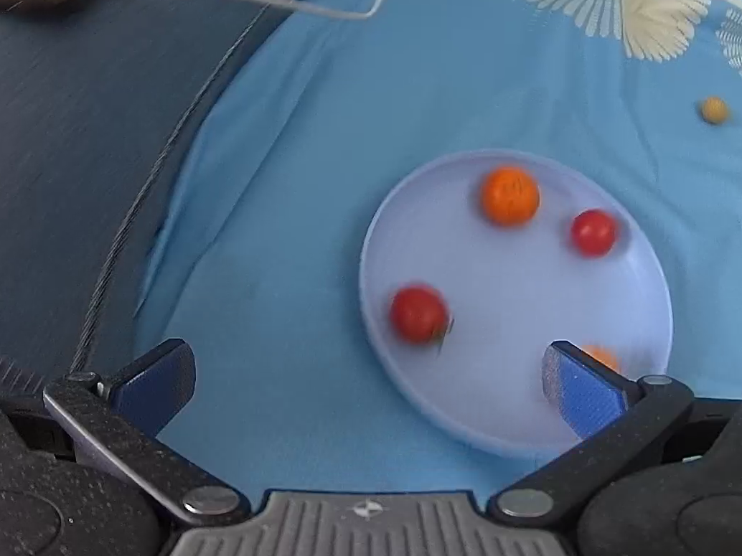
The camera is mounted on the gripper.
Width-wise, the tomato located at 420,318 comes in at 3 cm.
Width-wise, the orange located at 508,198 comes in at 4 cm.
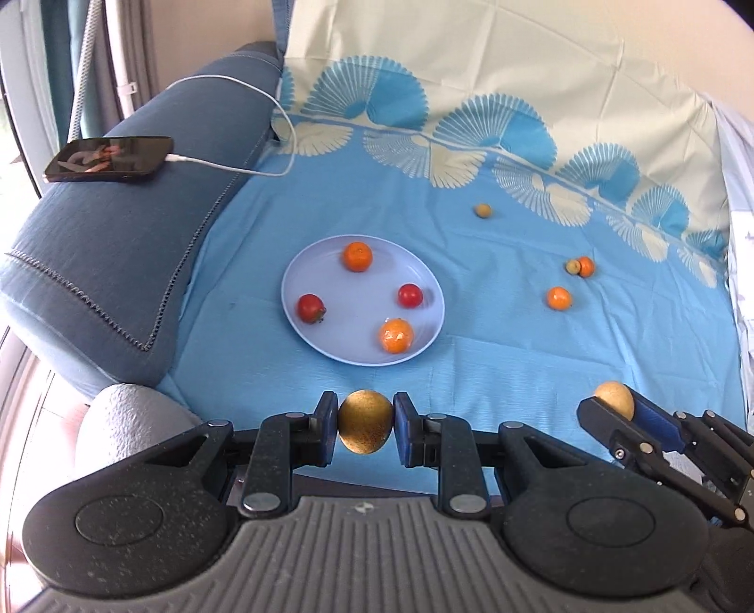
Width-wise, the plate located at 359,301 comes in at 20 cm.
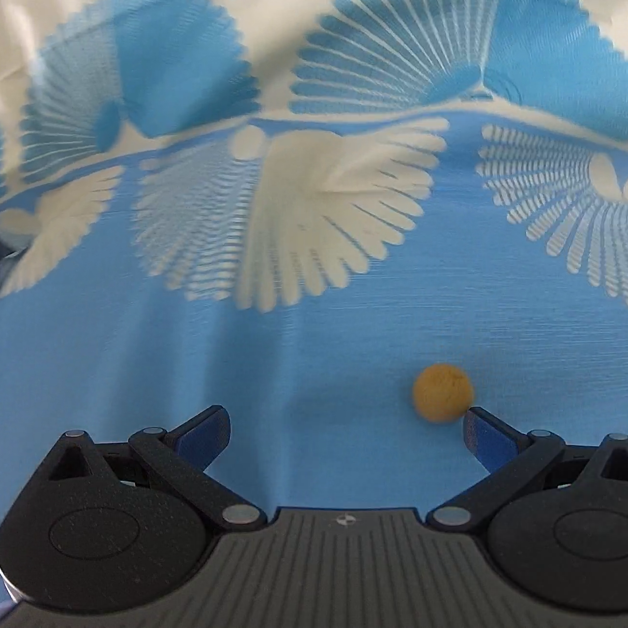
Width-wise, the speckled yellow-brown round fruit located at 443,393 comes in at 3 cm.
